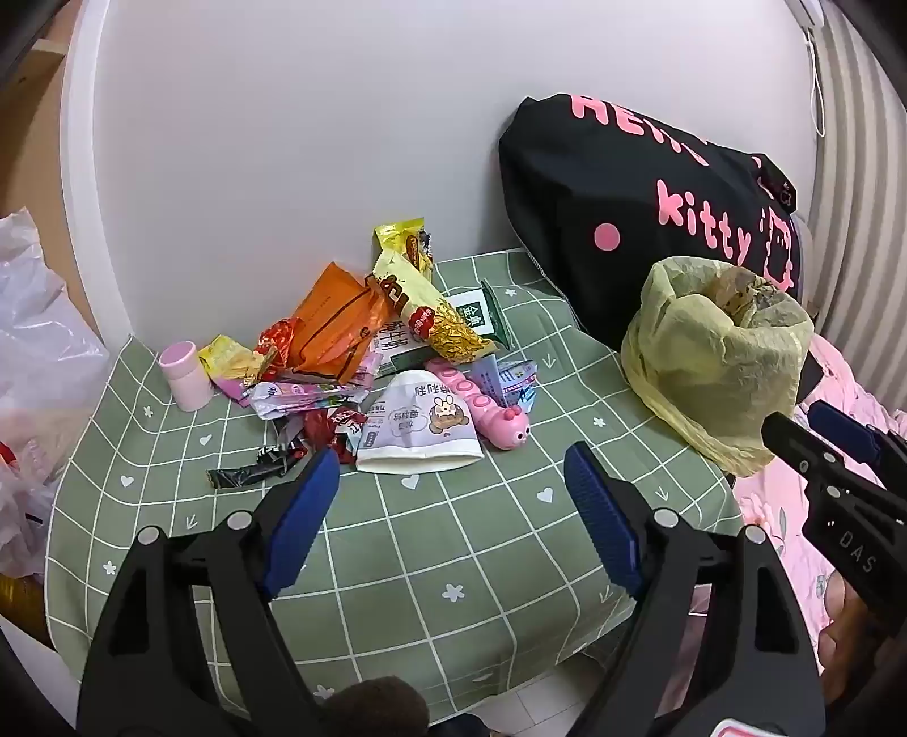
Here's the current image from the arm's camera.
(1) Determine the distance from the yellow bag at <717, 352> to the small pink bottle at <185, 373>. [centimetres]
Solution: 45.9 centimetres
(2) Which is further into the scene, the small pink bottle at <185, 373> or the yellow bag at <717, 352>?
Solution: It's the small pink bottle.
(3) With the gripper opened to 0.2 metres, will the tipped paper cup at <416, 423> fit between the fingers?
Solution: yes
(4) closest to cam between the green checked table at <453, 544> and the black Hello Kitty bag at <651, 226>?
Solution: Pretty sure it's the green checked table.
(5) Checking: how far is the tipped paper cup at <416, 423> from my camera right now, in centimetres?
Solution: Looks like 25.9 centimetres.
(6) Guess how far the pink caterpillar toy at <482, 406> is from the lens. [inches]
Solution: 10.9 inches or so.
